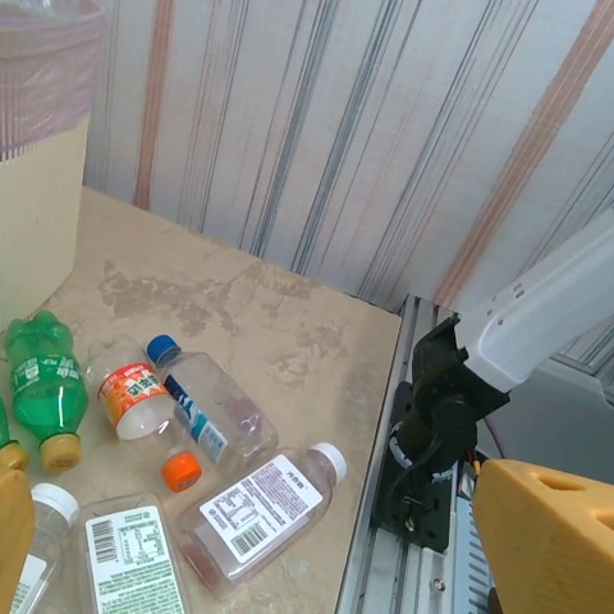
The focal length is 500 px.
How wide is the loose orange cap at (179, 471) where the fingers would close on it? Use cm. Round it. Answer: Something like 3 cm.
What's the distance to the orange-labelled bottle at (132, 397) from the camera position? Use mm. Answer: 430 mm from the camera.
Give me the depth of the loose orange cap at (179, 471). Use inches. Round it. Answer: Maybe 16 in.
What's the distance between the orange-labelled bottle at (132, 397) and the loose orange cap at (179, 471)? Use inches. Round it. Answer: roughly 3 in
